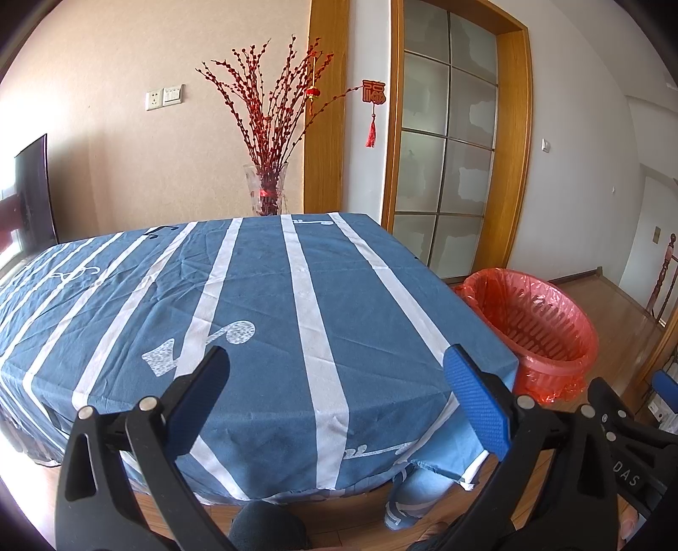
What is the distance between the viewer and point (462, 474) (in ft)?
0.910

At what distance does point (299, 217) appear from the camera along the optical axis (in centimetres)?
67.2

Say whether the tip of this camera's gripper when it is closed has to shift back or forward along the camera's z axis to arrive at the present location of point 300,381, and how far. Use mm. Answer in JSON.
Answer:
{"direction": "forward", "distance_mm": 86}

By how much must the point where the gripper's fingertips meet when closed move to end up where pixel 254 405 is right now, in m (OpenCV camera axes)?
(-0.068, 0.071, 0.057)

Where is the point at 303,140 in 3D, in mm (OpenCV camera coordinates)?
(-134, -538, 925)

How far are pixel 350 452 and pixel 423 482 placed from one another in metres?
0.274

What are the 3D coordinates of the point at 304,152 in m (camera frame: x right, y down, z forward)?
(-0.127, -0.489, 0.939)

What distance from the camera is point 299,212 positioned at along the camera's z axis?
1.076m

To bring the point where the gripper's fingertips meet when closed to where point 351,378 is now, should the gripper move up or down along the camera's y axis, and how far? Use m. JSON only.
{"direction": "down", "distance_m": 0.057}

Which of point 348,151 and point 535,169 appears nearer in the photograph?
point 348,151

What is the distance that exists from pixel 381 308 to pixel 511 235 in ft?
5.223

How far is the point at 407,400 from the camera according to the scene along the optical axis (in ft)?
0.673

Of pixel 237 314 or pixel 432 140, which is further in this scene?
pixel 432 140

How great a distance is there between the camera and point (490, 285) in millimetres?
444

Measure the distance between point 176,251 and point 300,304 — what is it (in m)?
0.323

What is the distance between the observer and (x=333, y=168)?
3.270 feet

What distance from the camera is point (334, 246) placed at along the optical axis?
0.494 meters

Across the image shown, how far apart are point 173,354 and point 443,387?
27.0cm

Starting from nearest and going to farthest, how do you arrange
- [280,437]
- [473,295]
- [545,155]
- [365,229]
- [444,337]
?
[280,437] < [444,337] < [473,295] < [365,229] < [545,155]

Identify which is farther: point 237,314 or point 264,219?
point 264,219

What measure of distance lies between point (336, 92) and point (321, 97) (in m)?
0.065

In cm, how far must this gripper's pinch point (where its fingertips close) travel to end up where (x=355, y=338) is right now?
14.6

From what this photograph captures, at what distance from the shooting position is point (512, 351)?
0.250 meters

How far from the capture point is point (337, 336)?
0.896 feet

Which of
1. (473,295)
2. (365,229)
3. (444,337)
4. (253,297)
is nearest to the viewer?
(444,337)

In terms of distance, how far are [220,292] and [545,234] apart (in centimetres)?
219.7

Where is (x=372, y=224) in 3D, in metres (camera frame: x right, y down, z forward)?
(0.088, -0.133, 0.642)
